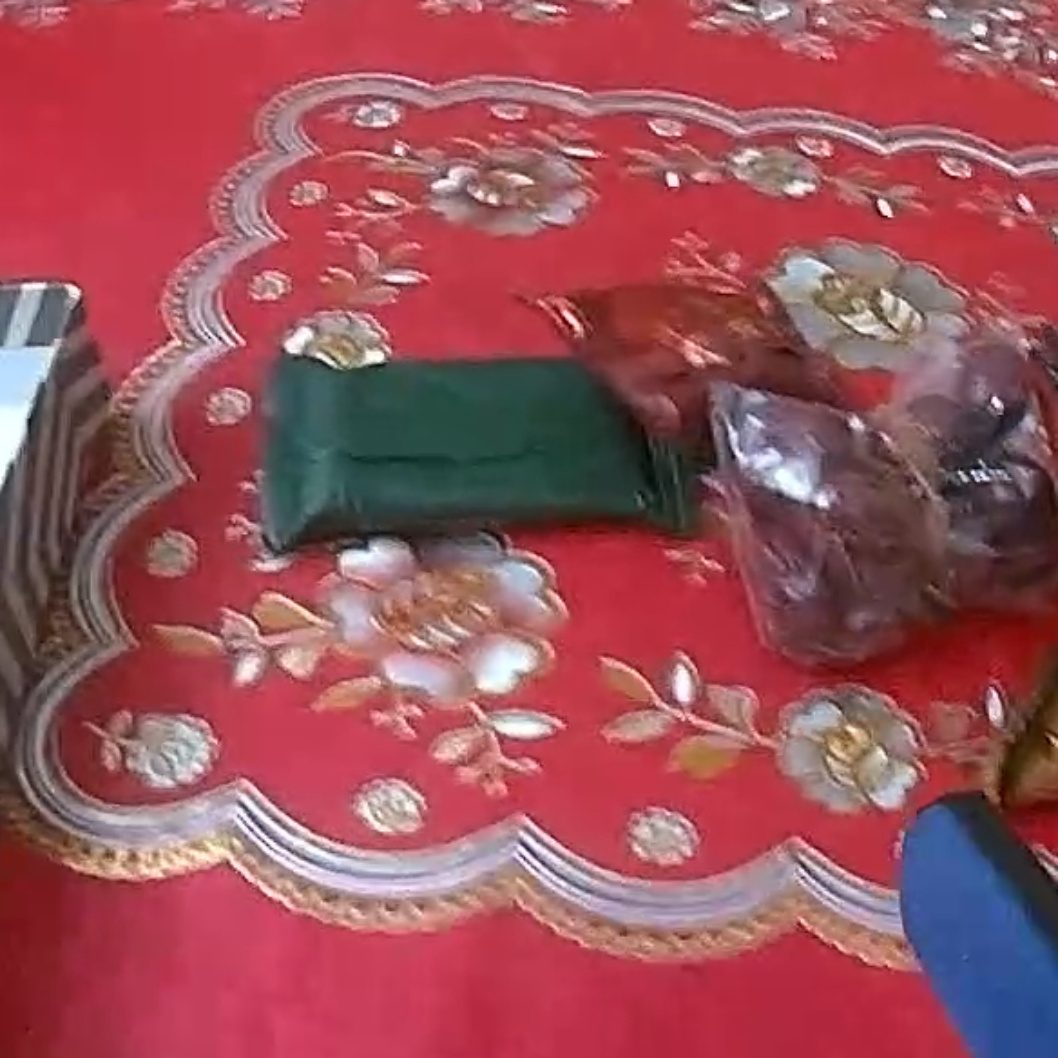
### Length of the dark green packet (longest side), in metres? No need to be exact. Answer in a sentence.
The span of the dark green packet along its longest direction is 0.09 meters.

